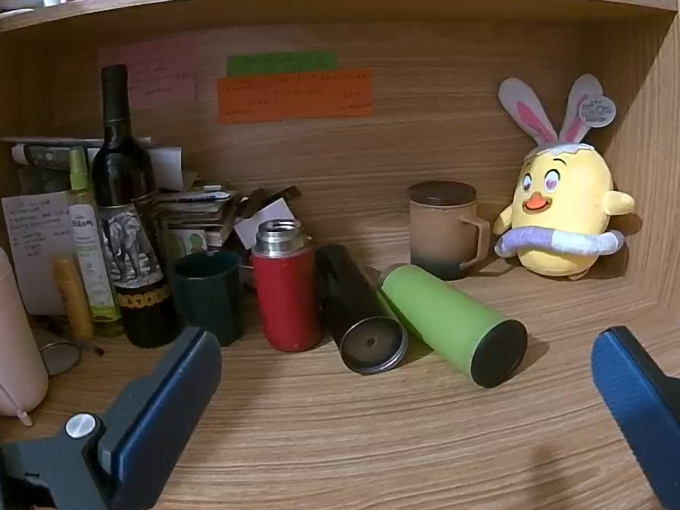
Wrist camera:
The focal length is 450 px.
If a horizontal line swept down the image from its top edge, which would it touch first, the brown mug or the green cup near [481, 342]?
the brown mug
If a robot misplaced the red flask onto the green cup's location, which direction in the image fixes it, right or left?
left
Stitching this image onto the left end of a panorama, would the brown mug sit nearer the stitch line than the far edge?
yes
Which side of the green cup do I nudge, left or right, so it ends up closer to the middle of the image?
right
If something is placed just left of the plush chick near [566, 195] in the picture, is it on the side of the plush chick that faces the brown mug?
yes
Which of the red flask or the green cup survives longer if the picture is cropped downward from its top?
the green cup
